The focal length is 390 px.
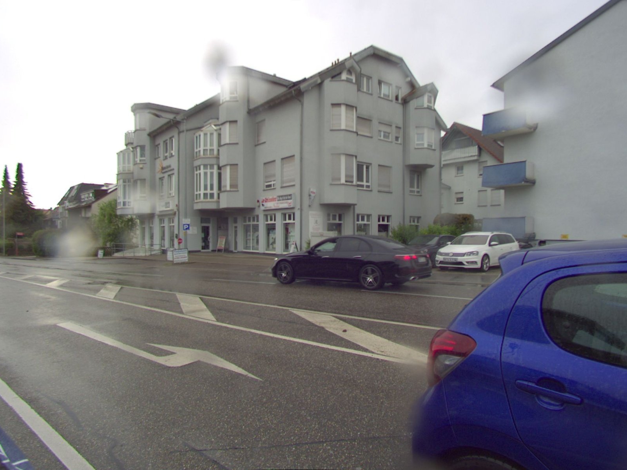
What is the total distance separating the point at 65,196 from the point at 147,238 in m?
54.3

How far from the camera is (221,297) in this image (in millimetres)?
9711

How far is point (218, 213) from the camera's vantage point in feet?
98.0

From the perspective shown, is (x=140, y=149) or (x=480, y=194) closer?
(x=140, y=149)

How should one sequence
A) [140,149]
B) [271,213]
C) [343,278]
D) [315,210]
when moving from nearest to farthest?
[343,278] → [315,210] → [271,213] → [140,149]

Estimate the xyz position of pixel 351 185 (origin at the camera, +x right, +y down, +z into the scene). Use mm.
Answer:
(2193, -2792, 22656)

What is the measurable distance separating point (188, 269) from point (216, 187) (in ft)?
31.3

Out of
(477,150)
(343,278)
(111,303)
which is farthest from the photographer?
(477,150)

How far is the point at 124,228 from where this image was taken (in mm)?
39997

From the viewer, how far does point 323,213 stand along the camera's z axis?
74.9ft

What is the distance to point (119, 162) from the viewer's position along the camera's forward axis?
3413 cm

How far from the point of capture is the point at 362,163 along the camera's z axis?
25.2m

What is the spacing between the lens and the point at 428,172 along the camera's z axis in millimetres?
29538

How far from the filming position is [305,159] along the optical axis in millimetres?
22019

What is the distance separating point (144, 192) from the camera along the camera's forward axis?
32.3 metres

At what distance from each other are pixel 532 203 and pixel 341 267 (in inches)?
548

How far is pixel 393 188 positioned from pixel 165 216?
56.4 ft

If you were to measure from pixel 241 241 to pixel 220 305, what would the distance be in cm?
551

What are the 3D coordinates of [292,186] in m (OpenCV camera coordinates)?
(-1.26, -2.77, 22.76)

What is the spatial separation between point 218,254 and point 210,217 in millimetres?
2945

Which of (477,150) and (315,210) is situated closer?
(315,210)

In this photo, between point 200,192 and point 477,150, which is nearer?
point 200,192

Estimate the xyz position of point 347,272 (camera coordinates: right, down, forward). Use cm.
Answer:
(93, 99, 1068)
